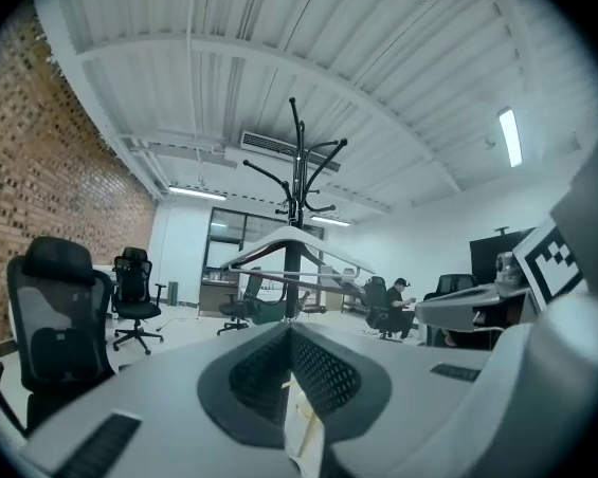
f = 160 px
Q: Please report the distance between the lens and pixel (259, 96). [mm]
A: ~2096mm
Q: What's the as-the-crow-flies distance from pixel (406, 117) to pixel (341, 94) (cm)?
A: ~138.9cm
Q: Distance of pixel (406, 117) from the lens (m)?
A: ~2.199m
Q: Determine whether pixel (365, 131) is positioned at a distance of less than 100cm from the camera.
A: Nope
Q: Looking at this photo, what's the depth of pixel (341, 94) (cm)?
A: ~182.1cm
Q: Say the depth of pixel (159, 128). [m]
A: ~2.372m
